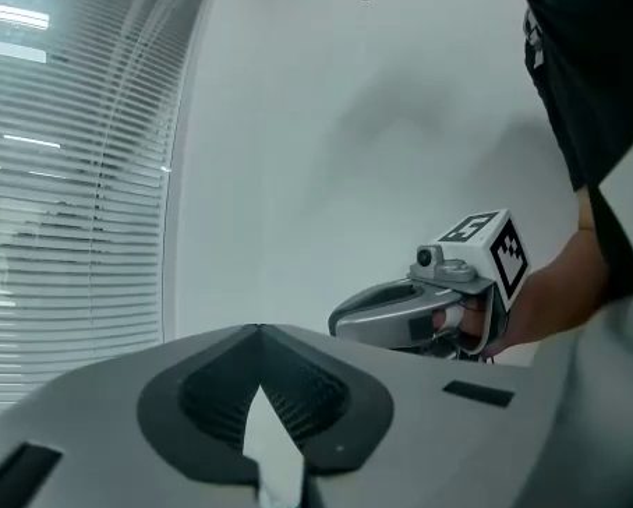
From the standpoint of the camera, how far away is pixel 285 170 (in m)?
0.48

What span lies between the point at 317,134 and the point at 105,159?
0.51 meters

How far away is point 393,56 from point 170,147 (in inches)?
25.32

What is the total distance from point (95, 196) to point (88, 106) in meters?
0.22

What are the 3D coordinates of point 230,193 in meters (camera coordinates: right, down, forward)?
(-0.227, -0.162, 0.514)

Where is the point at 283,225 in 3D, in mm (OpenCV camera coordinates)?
(-76, -66, 486)

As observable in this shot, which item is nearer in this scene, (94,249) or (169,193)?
(94,249)

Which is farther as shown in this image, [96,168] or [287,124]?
[287,124]

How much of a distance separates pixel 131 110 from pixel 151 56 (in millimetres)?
199

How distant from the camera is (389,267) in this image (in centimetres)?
43.3

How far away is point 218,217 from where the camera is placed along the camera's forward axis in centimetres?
52.0

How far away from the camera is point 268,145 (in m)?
0.49

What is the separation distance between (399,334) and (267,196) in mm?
441

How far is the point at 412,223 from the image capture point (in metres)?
0.42

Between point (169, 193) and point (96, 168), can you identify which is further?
point (169, 193)

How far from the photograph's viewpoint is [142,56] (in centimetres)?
28.5

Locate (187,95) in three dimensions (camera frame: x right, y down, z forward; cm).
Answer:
(-35.5, -45.8, 42.4)

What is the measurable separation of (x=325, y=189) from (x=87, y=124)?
1.892 ft

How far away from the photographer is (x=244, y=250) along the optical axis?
50.9 centimetres

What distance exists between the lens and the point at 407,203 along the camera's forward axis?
42.4cm

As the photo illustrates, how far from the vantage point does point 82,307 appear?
27.9 cm
